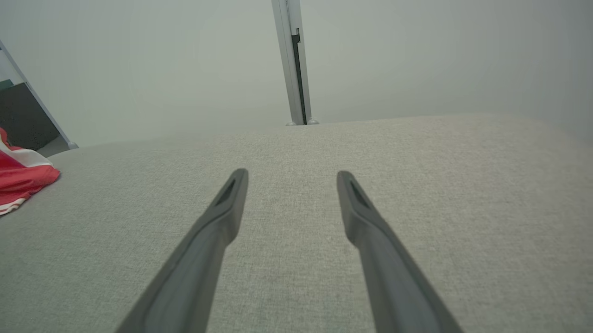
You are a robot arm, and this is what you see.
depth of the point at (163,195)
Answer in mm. 277 mm
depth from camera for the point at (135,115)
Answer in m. 0.781 m
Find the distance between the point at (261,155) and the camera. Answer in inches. 12.9 in
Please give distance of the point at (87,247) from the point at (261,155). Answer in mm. 221 mm
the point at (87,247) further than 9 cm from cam yes
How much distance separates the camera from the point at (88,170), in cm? 37.8 cm
